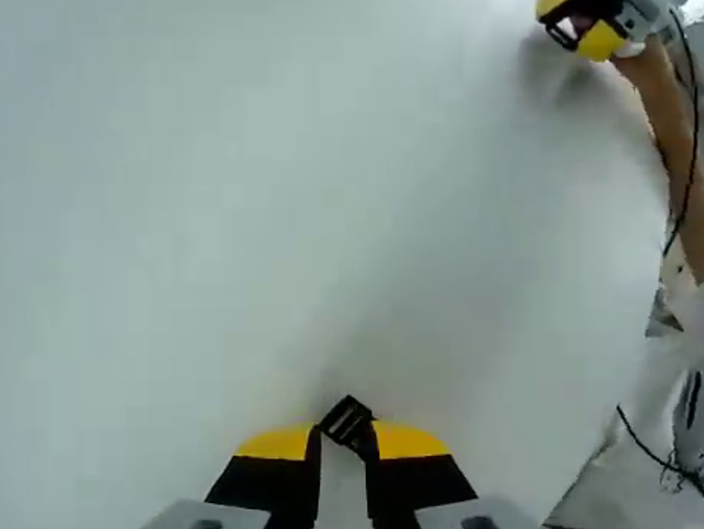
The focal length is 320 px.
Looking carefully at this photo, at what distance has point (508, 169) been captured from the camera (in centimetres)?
15.0

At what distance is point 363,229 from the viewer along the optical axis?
0.417 feet

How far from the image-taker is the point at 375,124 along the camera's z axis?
13.2 cm

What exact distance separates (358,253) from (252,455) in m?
0.08

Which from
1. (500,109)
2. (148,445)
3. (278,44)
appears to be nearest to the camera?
(148,445)

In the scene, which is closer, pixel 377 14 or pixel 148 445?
pixel 148 445

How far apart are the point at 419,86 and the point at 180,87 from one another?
4.40 inches

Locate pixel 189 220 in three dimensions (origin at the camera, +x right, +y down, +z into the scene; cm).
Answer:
(-6.1, -1.7, 11.0)

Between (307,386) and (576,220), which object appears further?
(576,220)

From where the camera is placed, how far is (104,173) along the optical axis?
10.0 centimetres

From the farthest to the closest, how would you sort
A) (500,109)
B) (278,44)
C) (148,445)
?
(500,109) > (278,44) > (148,445)

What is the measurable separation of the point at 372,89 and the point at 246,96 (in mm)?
57

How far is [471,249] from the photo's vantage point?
0.14 meters

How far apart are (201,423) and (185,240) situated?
0.07 meters

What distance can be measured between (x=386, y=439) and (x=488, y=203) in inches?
4.50

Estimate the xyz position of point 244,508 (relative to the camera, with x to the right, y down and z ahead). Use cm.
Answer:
(-2.4, 5.5, 5.4)

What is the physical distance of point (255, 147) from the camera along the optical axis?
0.12 meters

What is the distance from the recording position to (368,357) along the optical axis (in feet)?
0.41

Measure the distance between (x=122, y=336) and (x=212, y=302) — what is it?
0.04 metres

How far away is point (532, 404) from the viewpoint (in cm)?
14.8

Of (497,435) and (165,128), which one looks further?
(497,435)

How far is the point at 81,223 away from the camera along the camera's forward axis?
0.317 ft

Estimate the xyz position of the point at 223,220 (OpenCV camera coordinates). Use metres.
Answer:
(-0.048, -0.017, 0.113)
